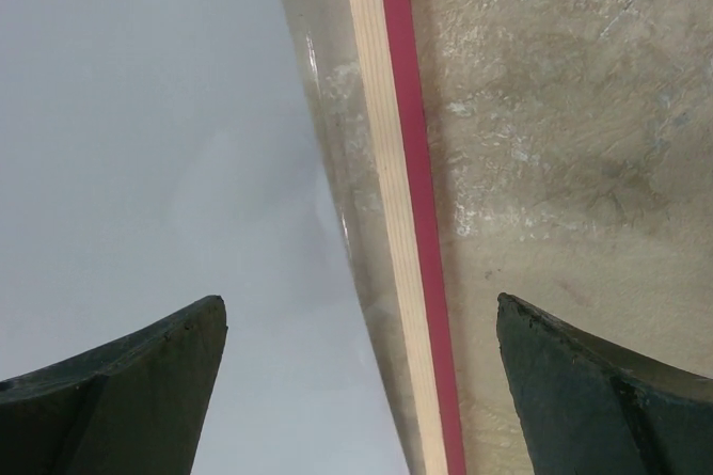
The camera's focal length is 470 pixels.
<question>how much further does the gripper need to advance to be level with the white sheet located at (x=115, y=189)
No need to be exact. Write numbers in words.</question>
<answer>One hundred twenty-one millimetres.</answer>
<question>Left of the end effector or right of it, where's the white sheet?</question>
<answer>Left.</answer>
